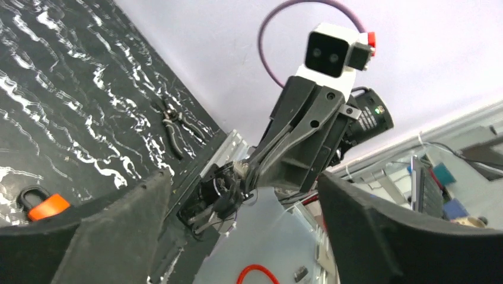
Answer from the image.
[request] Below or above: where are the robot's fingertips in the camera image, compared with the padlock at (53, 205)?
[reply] above
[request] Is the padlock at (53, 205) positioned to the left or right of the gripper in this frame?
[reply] left
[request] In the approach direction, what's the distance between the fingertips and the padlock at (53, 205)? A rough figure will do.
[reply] about 3 inches
